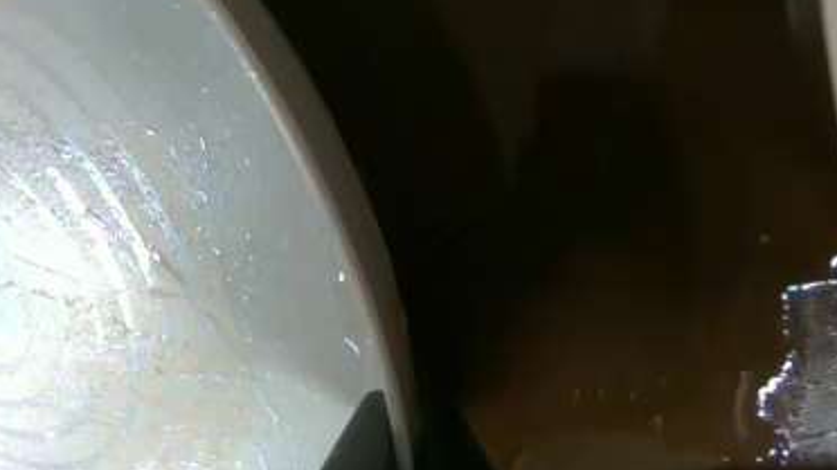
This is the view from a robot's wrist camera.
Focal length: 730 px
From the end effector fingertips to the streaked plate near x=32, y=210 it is 68 mm.
